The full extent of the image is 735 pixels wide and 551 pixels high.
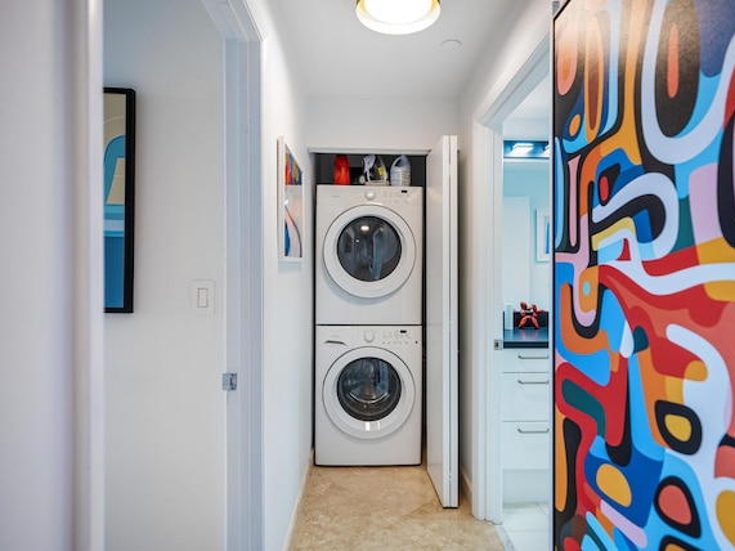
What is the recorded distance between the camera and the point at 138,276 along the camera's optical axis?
1705 mm

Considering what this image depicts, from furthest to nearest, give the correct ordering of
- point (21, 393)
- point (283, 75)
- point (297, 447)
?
point (297, 447)
point (283, 75)
point (21, 393)

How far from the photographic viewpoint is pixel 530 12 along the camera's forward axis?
158cm

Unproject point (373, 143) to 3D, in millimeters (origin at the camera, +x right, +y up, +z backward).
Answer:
(45, 867, -2908)

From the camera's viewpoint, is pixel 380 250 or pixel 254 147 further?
pixel 380 250

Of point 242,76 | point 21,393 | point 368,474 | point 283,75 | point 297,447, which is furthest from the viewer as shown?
point 368,474

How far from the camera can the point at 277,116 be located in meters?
1.78

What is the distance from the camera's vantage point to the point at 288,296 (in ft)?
6.80

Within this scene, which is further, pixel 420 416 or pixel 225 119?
pixel 420 416

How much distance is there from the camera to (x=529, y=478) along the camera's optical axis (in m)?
2.53

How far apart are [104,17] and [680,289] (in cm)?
206

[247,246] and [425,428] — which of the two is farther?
[425,428]

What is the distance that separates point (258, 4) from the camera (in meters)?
1.43

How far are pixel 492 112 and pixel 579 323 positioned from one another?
1.34 m

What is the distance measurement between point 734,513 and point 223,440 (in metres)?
1.59

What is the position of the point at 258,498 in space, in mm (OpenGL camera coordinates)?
(-357, -732, -1463)

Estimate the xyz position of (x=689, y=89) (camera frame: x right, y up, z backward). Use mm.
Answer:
(543, 314, -729)

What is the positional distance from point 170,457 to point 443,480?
1.43 m

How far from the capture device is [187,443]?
173cm

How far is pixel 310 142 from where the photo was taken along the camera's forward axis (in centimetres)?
288

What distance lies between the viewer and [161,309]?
1.71 metres

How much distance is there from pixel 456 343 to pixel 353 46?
1.62 metres

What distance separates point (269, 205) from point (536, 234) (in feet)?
7.48
